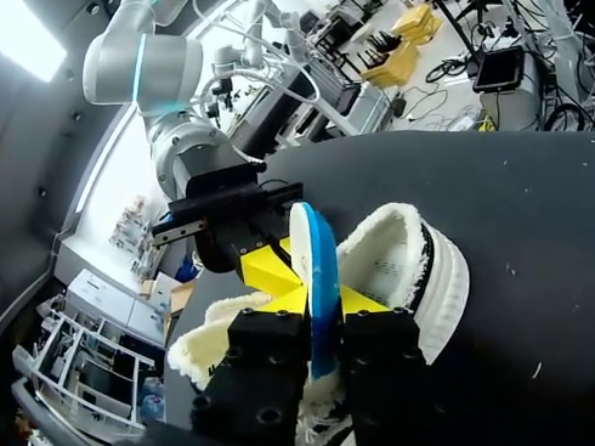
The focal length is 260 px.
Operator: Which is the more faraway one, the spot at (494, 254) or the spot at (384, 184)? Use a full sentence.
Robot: Out of the spot at (494, 254) and the spot at (384, 184), the one further from the camera is the spot at (384, 184).
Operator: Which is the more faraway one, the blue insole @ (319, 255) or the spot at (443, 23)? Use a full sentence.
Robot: Out of the blue insole @ (319, 255) and the spot at (443, 23), the one further from the camera is the spot at (443, 23).
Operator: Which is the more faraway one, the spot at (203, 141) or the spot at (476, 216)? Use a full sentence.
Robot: Out of the spot at (203, 141) and the spot at (476, 216), the one further from the camera is the spot at (203, 141).
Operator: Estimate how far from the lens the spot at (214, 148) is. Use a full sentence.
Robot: Looking through the camera, the spot at (214, 148) is about 237mm away.
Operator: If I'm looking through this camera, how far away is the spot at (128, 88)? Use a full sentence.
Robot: The photo places the spot at (128, 88) at a depth of 223mm.
